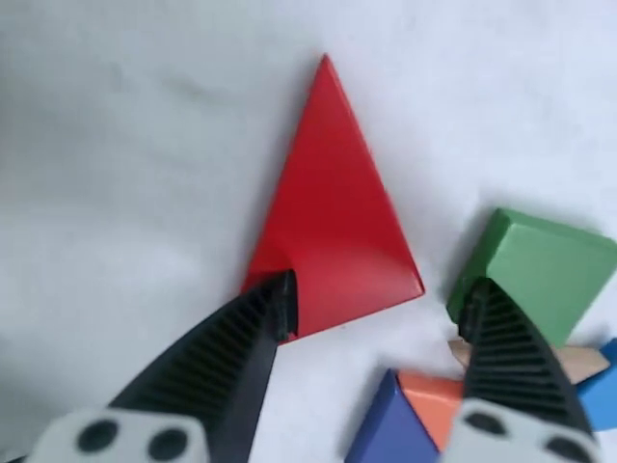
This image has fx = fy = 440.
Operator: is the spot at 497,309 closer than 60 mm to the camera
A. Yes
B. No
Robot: B. No
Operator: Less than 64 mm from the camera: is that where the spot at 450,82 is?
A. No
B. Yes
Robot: A. No
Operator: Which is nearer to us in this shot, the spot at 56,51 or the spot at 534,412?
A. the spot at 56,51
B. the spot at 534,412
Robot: B. the spot at 534,412
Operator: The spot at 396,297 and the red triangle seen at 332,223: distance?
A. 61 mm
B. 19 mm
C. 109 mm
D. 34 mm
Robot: D. 34 mm
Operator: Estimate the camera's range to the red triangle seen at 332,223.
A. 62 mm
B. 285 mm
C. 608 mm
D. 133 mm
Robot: D. 133 mm
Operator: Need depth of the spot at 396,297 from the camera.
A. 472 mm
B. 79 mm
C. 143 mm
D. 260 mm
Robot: C. 143 mm
